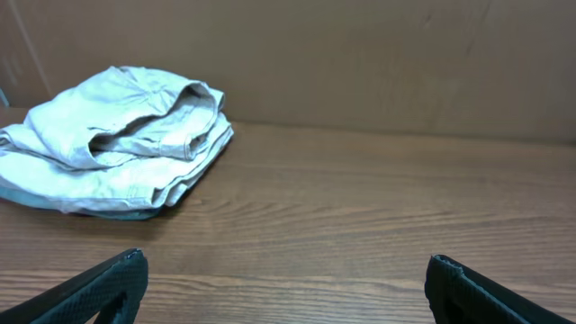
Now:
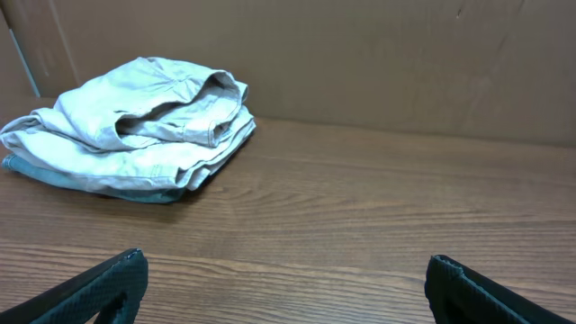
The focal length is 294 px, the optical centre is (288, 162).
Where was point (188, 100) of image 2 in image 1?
[163, 112]
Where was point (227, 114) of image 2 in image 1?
[203, 126]
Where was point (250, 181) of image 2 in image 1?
[228, 191]
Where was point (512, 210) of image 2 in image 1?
[477, 210]
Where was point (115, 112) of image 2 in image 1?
[89, 128]
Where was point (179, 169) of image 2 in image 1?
[155, 189]
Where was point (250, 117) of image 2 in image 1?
[227, 125]
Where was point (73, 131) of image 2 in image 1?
[45, 150]
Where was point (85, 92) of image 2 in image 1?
[57, 106]
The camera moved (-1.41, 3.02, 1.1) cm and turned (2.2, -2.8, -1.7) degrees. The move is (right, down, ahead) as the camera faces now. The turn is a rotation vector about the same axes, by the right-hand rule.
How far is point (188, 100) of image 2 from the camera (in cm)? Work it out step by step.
Match in image 1: (163, 112)
Lens distortion: small
Corrected for the turn = (163, 112) rotated by (-2.2, 2.8, 1.7) degrees = (182, 121)
Disparity in y = 121 - 100 = 21 px
Pixels from centre = 121 - 162 = -41 px
Depth = (focal length * move down - pixels from centre * move ahead) / disparity = (294 * 3.02 - (-41) * 1.1) / 21 = (887.88 - (-45.1)) / 21 = 932.98 / 21 = 44.4 cm
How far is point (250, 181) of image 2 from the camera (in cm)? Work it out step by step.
Match in image 1: (228, 191)
Lens distortion: small
Corrected for the turn = (228, 191) rotated by (-2.2, 2.8, 1.7) degrees = (242, 201)
Disparity in y = 201 - 181 = 20 px
Pixels from centre = 201 - 162 = 39 px
Depth = (focal length * move down - pixels from centre * move ahead) / disparity = (294 * 3.02 - 39 * 1.1) / 20 = (887.88 - 42.9) / 20 = 844.98 / 20 = 42.2 cm
